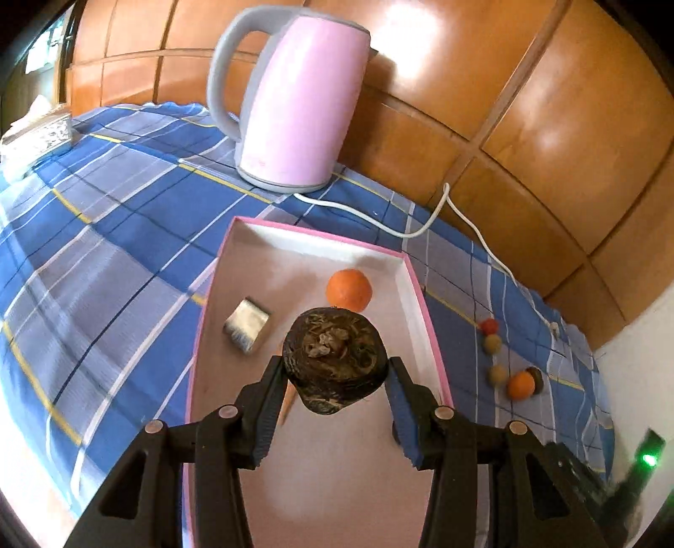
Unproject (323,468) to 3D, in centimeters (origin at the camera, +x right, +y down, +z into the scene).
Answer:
(-0.8, 11.7, 14.6)

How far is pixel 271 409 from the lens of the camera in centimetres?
8.4

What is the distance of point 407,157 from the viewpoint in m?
0.40

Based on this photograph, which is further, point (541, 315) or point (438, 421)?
point (541, 315)

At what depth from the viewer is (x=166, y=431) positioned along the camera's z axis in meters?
0.06

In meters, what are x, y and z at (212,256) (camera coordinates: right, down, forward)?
(-0.113, -0.034, 0.219)

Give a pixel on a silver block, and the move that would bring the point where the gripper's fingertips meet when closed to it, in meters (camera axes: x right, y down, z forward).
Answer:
(247, 326), offset (-0.056, -0.014, 0.029)

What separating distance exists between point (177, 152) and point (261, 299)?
30.7 centimetres

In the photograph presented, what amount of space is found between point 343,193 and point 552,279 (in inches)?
20.20

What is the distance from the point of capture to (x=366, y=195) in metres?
0.38

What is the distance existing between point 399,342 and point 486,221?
1.179 ft

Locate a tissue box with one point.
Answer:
[38,131]

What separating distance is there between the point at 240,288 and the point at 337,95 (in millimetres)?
236

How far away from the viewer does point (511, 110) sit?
10.65 inches

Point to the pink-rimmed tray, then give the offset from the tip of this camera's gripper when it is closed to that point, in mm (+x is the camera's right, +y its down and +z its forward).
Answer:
(393,295), offset (62, -33, 136)

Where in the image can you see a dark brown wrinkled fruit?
(335,365)

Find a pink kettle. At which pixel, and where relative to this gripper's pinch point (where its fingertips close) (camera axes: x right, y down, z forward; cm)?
[291, 97], offset (-4.7, -24.8, 8.9)

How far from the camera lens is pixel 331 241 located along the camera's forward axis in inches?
9.82

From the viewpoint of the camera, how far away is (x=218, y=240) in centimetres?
23.4

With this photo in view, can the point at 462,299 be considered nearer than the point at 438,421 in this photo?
No

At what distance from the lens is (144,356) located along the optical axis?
144 mm
